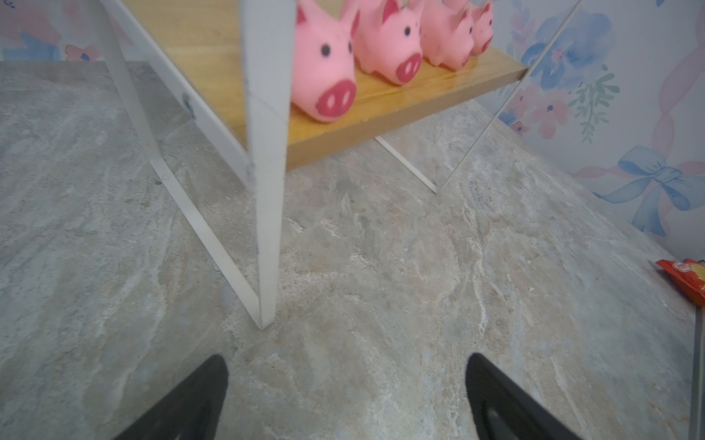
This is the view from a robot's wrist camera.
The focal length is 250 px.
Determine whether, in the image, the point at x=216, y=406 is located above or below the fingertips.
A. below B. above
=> A. below
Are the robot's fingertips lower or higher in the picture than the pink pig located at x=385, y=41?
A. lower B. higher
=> A. lower
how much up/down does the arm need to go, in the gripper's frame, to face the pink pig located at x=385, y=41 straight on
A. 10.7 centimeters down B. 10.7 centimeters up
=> B. 10.7 centimeters up
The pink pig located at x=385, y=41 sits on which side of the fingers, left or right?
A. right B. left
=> A. right
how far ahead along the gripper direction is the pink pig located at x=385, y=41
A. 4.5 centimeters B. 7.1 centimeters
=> B. 7.1 centimeters
